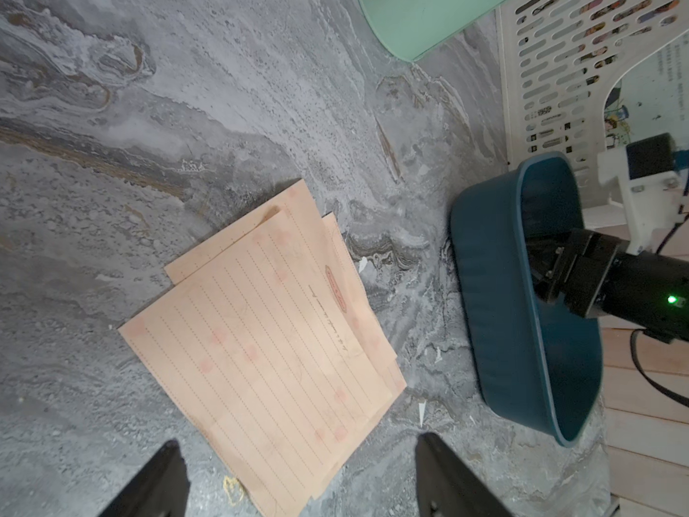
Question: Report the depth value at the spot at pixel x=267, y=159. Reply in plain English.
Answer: Looks like 19.7cm.

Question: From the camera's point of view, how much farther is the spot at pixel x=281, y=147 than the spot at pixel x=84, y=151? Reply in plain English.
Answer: Something like 7.2cm.

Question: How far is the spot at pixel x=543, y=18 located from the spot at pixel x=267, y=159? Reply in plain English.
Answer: Somewhere around 38.9cm.

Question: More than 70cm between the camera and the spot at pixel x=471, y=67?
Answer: no

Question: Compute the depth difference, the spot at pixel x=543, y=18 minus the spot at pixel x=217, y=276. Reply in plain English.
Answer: 23.5cm behind.

